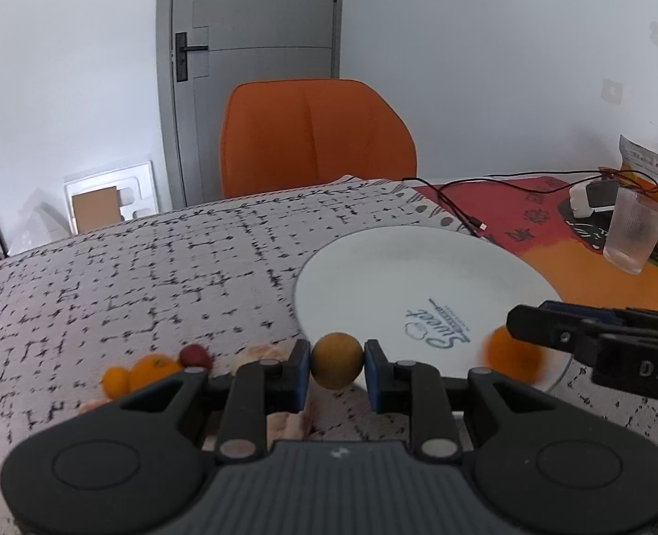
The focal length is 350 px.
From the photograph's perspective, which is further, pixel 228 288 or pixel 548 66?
pixel 548 66

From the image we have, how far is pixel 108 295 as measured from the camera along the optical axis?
0.907 feet

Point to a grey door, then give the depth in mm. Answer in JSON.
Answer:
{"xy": [255, 18], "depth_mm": 1257}

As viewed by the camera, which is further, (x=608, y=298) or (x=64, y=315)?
(x=608, y=298)

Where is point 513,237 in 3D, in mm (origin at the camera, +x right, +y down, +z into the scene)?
(244, -39, 407)

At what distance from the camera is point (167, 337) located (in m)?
0.236

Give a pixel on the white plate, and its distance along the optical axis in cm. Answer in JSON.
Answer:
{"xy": [389, 272], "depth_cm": 29.8}

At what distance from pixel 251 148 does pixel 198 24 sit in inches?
42.88

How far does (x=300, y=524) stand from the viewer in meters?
0.041

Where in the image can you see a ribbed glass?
[635,230]

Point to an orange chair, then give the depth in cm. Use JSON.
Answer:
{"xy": [317, 133], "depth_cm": 75.6}

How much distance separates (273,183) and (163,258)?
391 mm

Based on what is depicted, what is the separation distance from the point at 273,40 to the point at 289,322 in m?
1.577

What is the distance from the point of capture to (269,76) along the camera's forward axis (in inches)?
56.87

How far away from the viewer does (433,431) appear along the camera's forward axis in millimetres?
65

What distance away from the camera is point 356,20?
129.5 cm

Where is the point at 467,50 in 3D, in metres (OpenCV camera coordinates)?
(0.419, -0.664, 0.836)

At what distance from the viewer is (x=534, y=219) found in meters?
0.464

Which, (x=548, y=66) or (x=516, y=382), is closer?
(x=516, y=382)

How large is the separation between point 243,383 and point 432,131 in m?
1.199

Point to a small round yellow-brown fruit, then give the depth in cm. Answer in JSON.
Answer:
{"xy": [337, 361], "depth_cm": 13.2}

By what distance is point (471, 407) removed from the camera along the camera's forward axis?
0.086m
